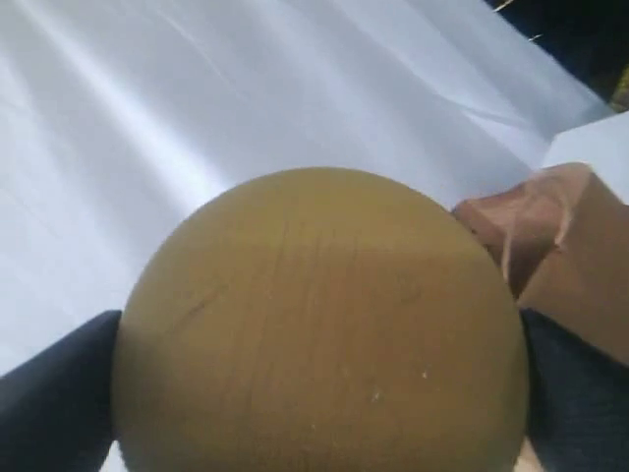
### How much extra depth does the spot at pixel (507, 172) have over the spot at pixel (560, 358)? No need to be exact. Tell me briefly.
Something like 88 cm.

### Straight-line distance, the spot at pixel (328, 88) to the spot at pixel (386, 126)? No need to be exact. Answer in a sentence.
My estimate is 13 cm.

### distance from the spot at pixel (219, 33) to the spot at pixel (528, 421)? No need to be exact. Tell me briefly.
Looks like 73 cm.

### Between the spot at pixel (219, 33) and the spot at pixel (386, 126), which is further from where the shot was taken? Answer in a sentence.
The spot at pixel (386, 126) is deeper.

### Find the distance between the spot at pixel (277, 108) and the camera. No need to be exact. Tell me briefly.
Roughly 77 cm from the viewpoint.

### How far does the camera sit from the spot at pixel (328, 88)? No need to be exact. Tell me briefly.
About 81 cm from the camera.

